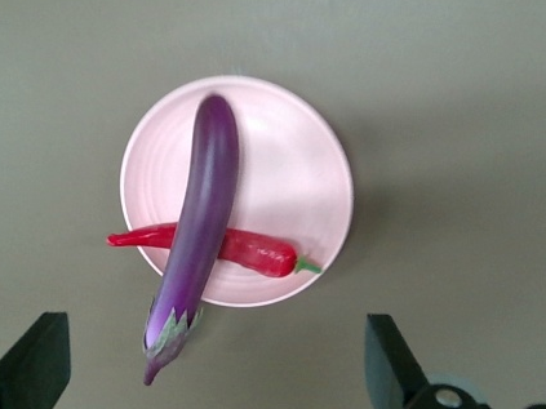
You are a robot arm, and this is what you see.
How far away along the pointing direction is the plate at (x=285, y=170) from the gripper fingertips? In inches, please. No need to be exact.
11
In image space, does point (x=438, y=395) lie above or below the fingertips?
below
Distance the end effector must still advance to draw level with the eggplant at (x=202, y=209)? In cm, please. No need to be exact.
27
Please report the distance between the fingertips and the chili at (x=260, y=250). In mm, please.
280
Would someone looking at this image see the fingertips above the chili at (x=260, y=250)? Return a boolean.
false
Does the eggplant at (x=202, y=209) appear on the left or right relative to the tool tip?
left
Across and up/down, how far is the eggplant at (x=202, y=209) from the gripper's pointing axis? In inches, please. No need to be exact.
left: 1, down: 1
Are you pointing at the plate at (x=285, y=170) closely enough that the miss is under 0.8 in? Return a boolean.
false
